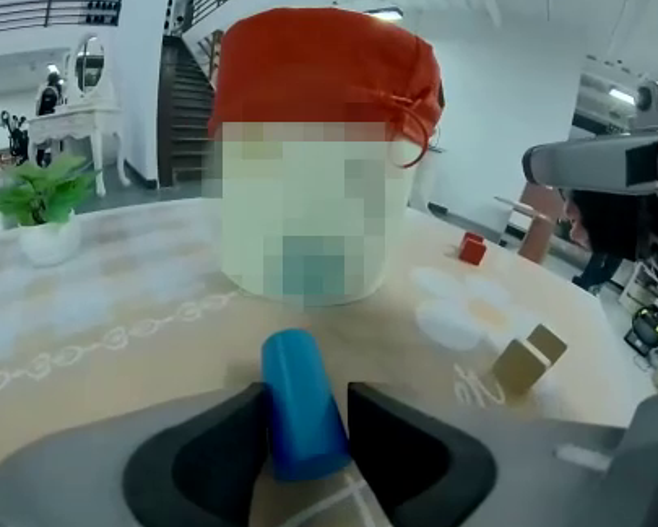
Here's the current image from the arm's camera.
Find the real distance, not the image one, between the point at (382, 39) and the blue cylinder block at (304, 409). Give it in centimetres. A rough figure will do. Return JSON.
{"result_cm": 18}
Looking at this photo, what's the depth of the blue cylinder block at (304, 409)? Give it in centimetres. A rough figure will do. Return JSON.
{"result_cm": 9}
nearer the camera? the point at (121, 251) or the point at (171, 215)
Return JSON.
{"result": "point at (121, 251)"}
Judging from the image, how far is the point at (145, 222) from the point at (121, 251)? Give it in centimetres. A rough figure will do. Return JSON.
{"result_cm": 8}
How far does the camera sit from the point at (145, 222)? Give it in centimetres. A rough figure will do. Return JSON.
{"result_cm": 26}
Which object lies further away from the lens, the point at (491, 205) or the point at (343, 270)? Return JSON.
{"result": "point at (491, 205)"}
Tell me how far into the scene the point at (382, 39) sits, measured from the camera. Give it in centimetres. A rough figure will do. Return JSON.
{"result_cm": 10}
